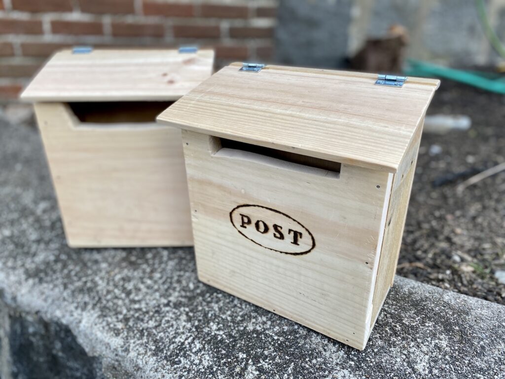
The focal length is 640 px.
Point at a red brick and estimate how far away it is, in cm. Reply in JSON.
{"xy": [77, 27], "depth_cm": 238.5}
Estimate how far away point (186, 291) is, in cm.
146.3
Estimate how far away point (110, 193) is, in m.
1.554
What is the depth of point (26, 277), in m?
1.559
